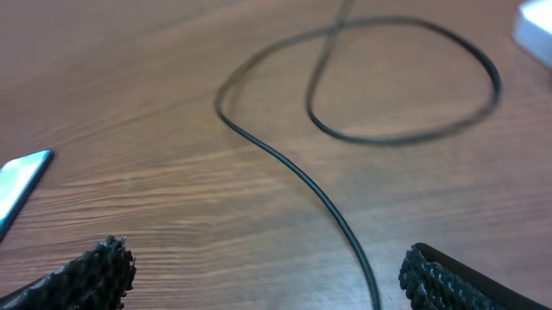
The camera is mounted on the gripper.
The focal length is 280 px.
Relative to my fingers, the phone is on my left.
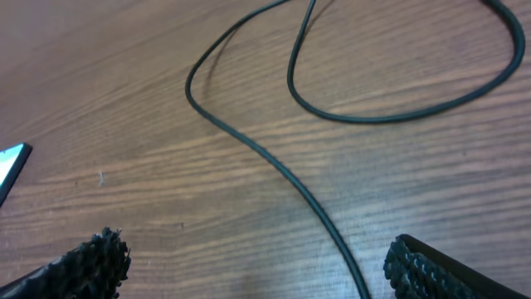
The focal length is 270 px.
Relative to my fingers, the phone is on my left.
